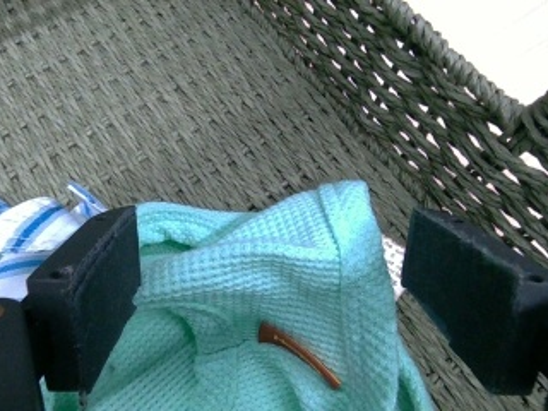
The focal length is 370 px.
which one closer to camera, pixel 201,124 or pixel 331,346?
[A] pixel 201,124
[B] pixel 331,346
Answer:
[B] pixel 331,346
What's the depth of pixel 184,120 in this frame?
[A] 182 mm
[B] 86 mm
Answer:
[A] 182 mm
How far is pixel 442,382 from where the picture was taken?
[A] 151 mm
[B] 90 mm
Answer:
[A] 151 mm
Is pixel 254,110 nearer to the point the photo was taken from than pixel 33,334?
[A] Yes
[B] No
Answer:
[B] No
